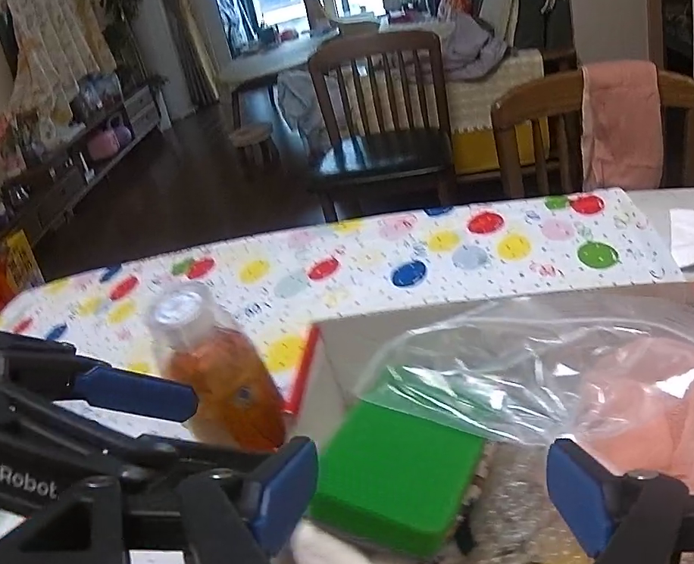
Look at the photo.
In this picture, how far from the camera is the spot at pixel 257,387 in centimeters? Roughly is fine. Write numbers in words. thirty-four centimetres
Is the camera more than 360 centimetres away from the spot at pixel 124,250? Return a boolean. false
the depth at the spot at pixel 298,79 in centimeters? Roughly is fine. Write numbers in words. two hundred sixty centimetres
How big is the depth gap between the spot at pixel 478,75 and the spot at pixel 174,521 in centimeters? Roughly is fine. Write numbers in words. one hundred seventy-four centimetres
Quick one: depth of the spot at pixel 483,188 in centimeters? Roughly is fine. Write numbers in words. two hundred six centimetres
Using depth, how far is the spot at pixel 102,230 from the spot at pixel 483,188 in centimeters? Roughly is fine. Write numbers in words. two hundred twenty-five centimetres
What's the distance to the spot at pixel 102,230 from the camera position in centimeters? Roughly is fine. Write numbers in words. three hundred fifteen centimetres
